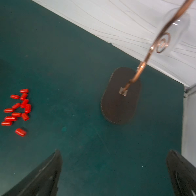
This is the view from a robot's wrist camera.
> Lateral shift needed to align the end effector with the soft sheen @ 16,114?
(a) right 27.0 cm
(b) left 27.0 cm
(b) left 27.0 cm
> If the hand keeps moving straight where it points, how far until the fingertips are level with the soft sheen @ 16,114?
(a) 4.2 cm
(b) 8.9 cm
(c) 18.8 cm
(c) 18.8 cm
